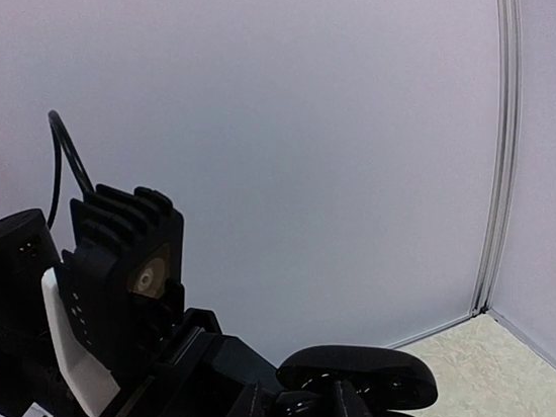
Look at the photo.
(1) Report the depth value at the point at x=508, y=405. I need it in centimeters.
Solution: ~38.5 cm
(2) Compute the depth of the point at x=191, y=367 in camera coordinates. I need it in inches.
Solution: ~4.9 in
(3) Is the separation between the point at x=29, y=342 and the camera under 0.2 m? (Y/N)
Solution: Y
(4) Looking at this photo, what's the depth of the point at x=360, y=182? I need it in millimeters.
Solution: ~492 mm
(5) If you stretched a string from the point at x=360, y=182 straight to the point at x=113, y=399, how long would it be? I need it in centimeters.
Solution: ~43.9 cm
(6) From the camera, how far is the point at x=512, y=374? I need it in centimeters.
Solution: ~43.9 cm
